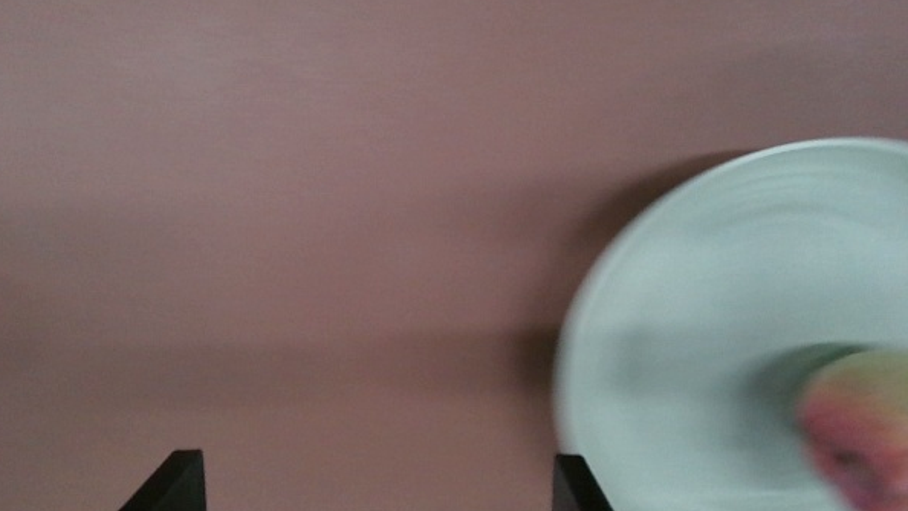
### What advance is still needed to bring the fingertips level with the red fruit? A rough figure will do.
9 cm forward.

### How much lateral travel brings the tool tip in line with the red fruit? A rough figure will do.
My estimate is 20 cm to the right.

